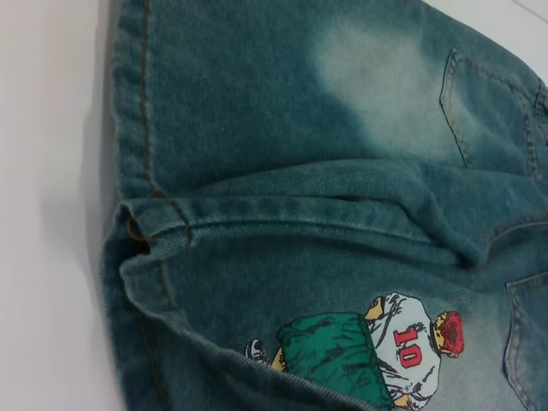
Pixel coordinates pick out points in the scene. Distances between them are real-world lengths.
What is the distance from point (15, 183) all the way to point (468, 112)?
0.315 meters

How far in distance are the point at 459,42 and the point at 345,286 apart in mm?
248

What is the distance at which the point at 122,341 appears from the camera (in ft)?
0.589

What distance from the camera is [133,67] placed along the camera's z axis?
21.4 cm

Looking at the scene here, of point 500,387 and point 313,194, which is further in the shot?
point 500,387

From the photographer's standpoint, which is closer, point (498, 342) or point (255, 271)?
point (255, 271)

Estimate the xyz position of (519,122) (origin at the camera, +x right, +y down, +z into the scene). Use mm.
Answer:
(201, -69, 423)

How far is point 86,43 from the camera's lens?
0.683ft

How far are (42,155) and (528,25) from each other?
53.9 centimetres

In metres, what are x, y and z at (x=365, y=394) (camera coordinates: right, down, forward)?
(0.044, 0.085, 0.238)

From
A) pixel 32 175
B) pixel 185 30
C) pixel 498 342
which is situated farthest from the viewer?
pixel 498 342

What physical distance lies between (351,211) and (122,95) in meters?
0.106

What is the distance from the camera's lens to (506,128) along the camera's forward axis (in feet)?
1.338

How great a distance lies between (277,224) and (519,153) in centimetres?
28.4

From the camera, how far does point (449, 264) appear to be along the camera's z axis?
30.1 cm

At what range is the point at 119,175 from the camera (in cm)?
18.8

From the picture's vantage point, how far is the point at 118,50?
213 millimetres

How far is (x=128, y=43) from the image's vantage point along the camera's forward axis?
8.53 inches

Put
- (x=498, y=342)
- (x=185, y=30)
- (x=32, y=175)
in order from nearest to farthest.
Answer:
(x=32, y=175), (x=185, y=30), (x=498, y=342)

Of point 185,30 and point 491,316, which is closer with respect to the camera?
point 185,30

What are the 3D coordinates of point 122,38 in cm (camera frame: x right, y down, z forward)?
(-6.0, -7.0, 21.6)

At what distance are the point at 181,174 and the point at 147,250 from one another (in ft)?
0.157

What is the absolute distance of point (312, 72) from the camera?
0.942 ft
